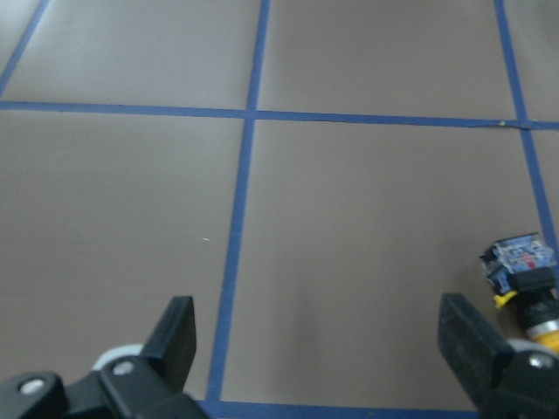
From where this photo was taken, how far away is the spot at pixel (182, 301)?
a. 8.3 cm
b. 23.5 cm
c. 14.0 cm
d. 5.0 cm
c.
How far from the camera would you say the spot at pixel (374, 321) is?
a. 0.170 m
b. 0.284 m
b.
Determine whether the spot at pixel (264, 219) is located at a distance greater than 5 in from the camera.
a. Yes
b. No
a.
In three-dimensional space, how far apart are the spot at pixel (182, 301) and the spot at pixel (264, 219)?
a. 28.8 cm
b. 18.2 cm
b.
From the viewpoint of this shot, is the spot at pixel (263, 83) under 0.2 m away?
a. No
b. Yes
a.
